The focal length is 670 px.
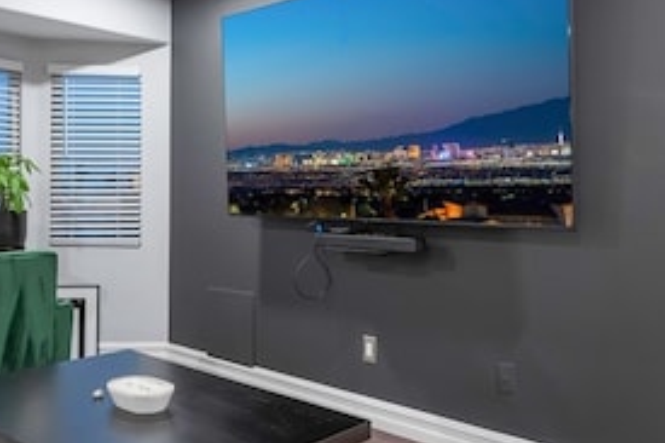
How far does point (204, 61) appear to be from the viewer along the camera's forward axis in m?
4.32

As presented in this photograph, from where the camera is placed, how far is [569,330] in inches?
107

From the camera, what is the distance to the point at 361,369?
3.50m

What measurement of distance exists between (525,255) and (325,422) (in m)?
1.26

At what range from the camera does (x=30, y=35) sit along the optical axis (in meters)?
4.41

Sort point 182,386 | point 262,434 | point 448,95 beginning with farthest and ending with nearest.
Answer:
1. point 448,95
2. point 182,386
3. point 262,434

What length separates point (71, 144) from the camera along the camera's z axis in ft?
15.2

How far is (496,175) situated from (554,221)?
0.31 metres

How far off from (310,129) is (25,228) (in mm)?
2174

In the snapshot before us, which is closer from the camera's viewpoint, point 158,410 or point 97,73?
point 158,410

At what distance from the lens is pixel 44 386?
239 cm

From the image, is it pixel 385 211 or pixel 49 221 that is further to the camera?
pixel 49 221

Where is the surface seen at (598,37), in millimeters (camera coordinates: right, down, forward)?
(1063, -736, 2598)

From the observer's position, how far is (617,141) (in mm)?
2569

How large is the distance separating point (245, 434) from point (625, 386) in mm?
1506

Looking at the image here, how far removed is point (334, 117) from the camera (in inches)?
130

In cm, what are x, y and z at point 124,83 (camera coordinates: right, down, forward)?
(-143, -96, 462)

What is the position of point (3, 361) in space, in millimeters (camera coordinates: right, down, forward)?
(-1577, 665, 3294)

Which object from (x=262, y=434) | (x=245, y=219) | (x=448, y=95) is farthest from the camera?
(x=245, y=219)

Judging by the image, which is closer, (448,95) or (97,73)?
(448,95)

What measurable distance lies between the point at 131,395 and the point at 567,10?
204cm

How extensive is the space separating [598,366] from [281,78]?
2.06 metres

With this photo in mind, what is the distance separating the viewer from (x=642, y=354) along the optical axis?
2532 millimetres
